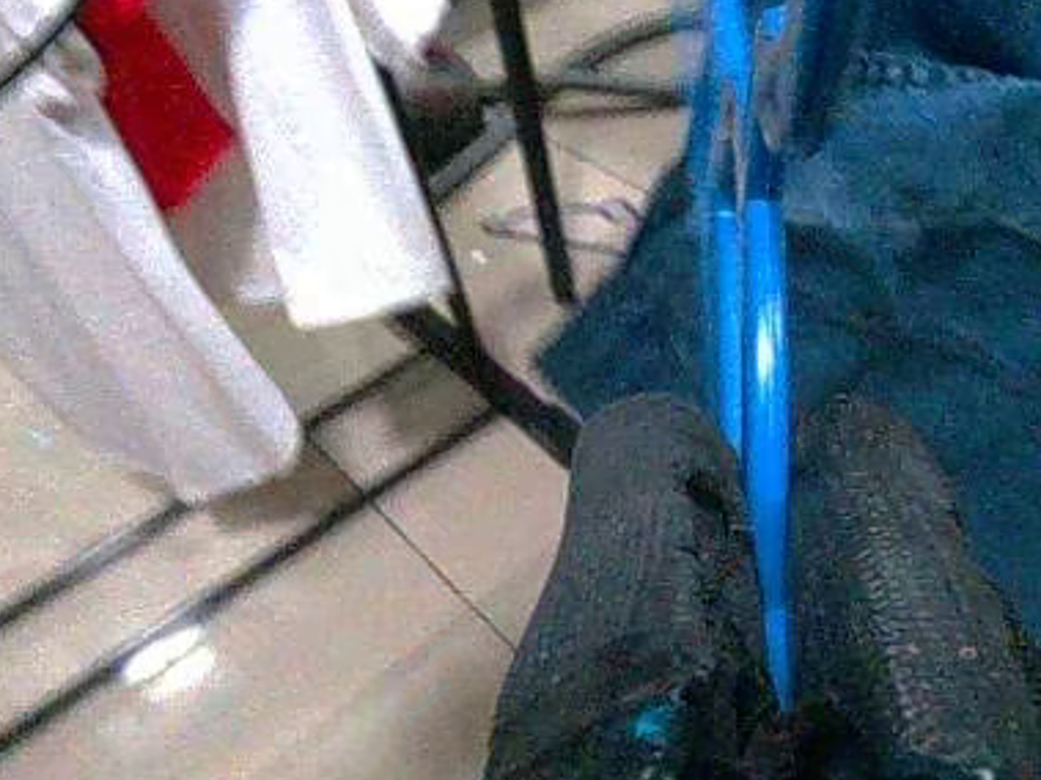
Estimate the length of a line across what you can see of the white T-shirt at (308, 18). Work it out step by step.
Real span ≈ 19.3 cm
Endpoints: (171, 30), (445, 7)
Span in pixels = √((445 - 171)² + (30 - 7)²) = 275 px
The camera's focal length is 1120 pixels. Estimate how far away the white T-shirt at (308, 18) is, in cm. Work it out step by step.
Depth = focal length · real span / span in pixels = 1120 · 19.3 / 275 = 78.6 cm
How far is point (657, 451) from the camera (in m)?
0.081
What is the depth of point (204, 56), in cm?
80.6
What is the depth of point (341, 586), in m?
1.052
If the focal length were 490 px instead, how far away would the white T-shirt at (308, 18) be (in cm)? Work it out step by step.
Depth = focal length · real span / span in pixels = 490 · 19.3 / 275 = 34.4 cm
